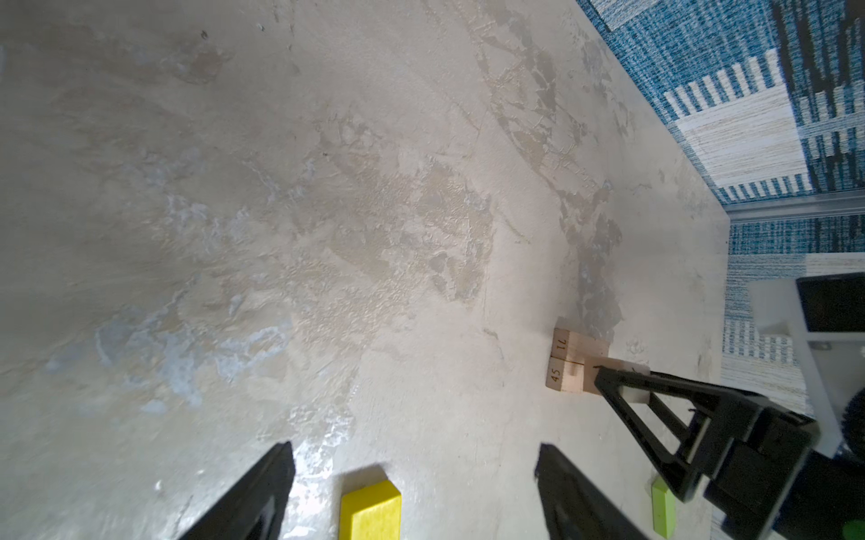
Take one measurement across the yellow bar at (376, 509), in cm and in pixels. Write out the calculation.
Real span ~ 3.3 cm
Edge pixels: (340, 509), (401, 509)
Span in the image = 401 - 340 = 61 px
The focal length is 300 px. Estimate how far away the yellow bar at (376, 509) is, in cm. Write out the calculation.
Distance = focal length * real span / span in the image = 300 * 3.3 / 61 = 16.2 cm
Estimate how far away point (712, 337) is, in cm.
55.3
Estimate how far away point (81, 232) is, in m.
0.111
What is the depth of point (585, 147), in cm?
30.9
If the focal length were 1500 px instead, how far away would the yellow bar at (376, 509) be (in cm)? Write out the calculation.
Distance = focal length * real span / span in the image = 1500 * 3.3 / 61 = 81.1 cm
